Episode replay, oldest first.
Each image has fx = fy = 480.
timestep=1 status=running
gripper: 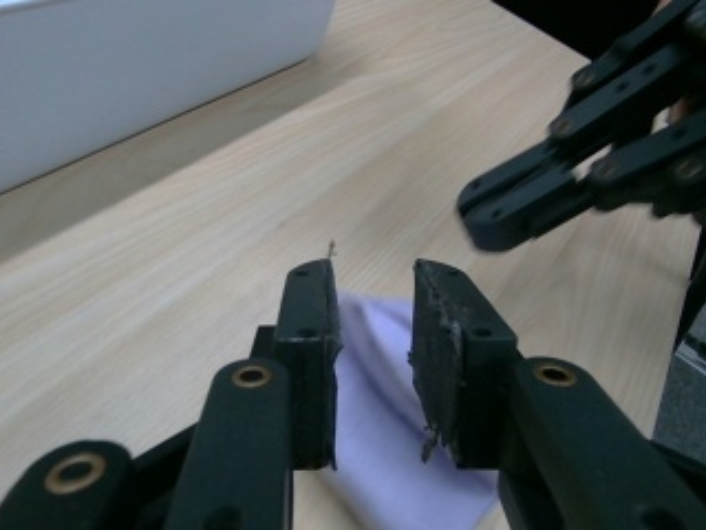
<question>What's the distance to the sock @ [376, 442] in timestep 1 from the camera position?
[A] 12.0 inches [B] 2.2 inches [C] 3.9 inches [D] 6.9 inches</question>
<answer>[D] 6.9 inches</answer>
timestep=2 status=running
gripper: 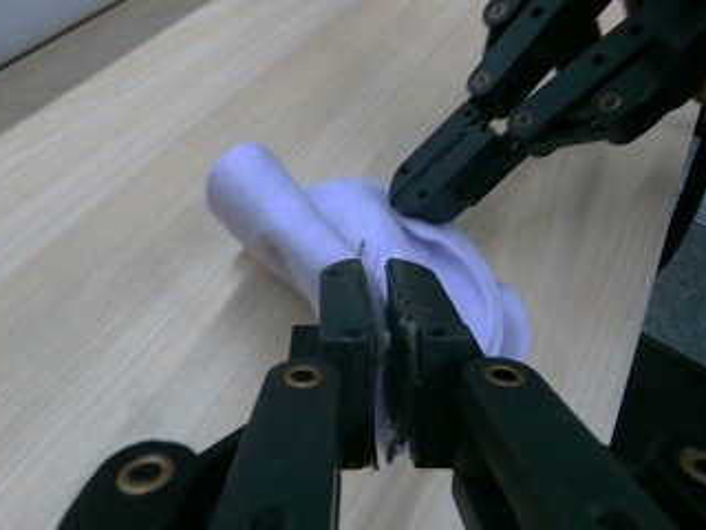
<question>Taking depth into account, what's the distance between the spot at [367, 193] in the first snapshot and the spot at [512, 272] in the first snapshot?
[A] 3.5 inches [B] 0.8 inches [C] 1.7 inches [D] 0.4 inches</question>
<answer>[A] 3.5 inches</answer>
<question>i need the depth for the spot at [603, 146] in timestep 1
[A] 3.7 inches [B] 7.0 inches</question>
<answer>[B] 7.0 inches</answer>
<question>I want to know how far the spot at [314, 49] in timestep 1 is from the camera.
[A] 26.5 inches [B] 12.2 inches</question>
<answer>[B] 12.2 inches</answer>
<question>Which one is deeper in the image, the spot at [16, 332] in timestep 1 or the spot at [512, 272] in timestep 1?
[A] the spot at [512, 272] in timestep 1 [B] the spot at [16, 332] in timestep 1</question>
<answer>[A] the spot at [512, 272] in timestep 1</answer>
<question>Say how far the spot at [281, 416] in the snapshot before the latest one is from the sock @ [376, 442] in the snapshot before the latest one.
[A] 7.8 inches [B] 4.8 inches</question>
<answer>[B] 4.8 inches</answer>
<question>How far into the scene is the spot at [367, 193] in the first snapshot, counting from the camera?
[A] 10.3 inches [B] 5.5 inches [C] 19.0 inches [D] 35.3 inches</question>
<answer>[A] 10.3 inches</answer>
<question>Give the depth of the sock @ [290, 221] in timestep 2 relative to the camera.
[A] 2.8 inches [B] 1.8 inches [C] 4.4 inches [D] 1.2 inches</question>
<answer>[C] 4.4 inches</answer>
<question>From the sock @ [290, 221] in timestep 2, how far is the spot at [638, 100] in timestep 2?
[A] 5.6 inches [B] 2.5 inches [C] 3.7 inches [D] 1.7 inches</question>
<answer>[C] 3.7 inches</answer>
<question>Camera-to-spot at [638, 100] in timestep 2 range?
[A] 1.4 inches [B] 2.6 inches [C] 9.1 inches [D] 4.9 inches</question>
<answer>[D] 4.9 inches</answer>
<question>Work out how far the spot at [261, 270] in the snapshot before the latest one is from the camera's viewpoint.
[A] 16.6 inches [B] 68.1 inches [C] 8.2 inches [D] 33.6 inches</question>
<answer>[C] 8.2 inches</answer>
